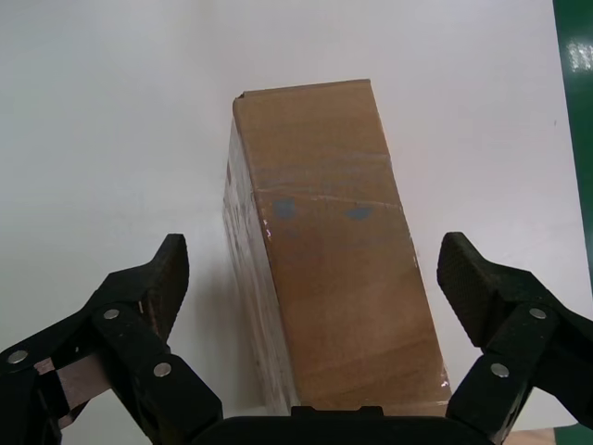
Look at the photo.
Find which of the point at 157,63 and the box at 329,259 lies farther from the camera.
the point at 157,63
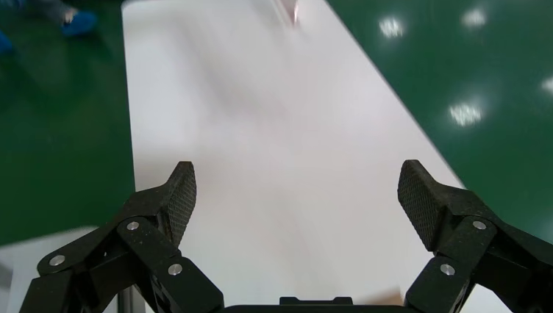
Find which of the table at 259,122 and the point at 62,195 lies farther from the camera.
the point at 62,195
